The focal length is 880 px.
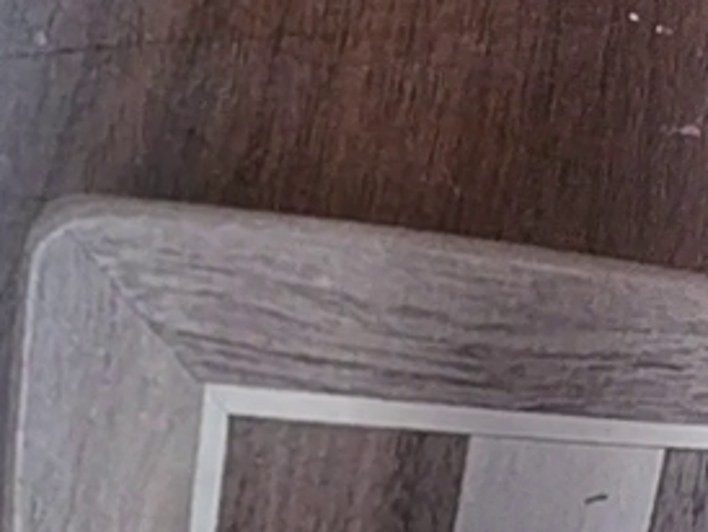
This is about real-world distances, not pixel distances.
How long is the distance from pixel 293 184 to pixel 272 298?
0.029m

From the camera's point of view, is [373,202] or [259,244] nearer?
[259,244]

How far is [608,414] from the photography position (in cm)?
11.0

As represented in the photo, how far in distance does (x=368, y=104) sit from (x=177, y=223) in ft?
0.135

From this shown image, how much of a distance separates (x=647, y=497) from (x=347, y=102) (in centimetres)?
6.9

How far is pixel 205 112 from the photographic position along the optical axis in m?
0.121

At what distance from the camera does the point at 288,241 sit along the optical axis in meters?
0.100

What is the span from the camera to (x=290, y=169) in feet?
0.407

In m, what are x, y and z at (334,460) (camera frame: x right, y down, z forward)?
(-0.002, 0.023, 0.102)

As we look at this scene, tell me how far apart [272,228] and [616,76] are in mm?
69

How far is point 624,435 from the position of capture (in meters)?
0.111

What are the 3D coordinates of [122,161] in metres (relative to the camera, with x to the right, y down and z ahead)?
(-0.032, -0.015, 0.119)

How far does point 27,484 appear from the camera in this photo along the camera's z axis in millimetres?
94

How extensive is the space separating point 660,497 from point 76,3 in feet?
0.347

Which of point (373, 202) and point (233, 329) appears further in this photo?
point (373, 202)

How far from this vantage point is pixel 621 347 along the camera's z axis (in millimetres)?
110

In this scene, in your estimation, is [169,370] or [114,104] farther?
[114,104]

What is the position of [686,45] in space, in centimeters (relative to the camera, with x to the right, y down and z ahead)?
(5.6, -3.8, 13.9)

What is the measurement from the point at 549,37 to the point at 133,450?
0.288 feet

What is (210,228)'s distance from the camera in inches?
3.84

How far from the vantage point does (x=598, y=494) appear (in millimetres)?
111
